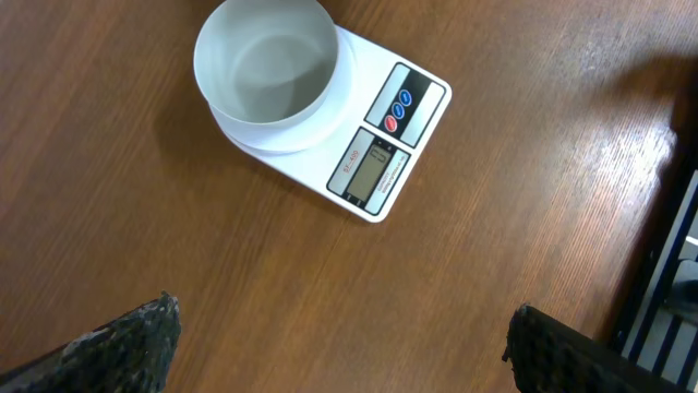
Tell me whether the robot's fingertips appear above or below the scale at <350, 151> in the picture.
below

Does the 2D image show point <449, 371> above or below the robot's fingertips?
below

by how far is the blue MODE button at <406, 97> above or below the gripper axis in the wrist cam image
9 mm up

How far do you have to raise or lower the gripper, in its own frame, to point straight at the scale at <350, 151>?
35 mm down

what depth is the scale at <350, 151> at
332 mm

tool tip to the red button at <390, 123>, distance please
265 mm

